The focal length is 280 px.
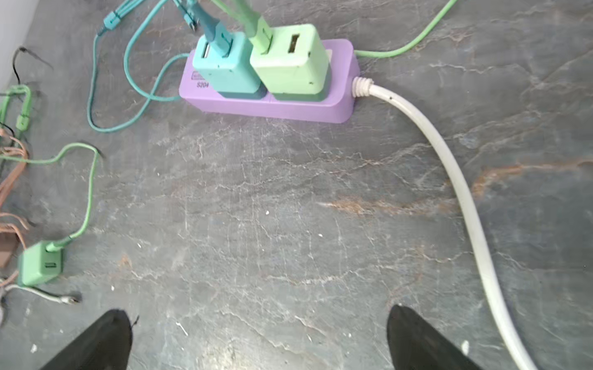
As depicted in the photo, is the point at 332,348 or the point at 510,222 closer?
the point at 510,222

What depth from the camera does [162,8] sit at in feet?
1.07

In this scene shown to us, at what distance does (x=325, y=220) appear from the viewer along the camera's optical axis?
0.21 m

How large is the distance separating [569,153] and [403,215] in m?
0.09

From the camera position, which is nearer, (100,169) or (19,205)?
(100,169)

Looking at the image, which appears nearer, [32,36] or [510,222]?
[510,222]

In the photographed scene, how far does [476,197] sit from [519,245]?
3.0 cm

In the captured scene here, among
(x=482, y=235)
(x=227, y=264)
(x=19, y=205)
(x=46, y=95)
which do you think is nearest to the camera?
(x=482, y=235)

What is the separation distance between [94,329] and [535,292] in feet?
0.68

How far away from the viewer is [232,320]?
0.739 feet

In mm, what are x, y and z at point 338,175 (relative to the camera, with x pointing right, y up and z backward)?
(30, 7, -215)

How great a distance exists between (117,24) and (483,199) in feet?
1.54

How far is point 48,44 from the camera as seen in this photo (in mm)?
428

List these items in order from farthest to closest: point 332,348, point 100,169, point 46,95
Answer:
point 46,95
point 100,169
point 332,348

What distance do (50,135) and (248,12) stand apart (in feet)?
1.38

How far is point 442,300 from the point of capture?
0.18 m

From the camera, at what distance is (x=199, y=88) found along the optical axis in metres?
0.24

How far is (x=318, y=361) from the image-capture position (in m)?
0.20

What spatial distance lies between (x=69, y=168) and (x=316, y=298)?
36.4 centimetres

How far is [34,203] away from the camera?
35.7 centimetres

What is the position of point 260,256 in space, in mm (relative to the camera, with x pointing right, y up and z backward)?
(-31, -53, -226)

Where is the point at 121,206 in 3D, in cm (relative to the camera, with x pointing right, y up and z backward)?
(-20.0, -2.3, -29.2)

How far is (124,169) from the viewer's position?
0.30 m
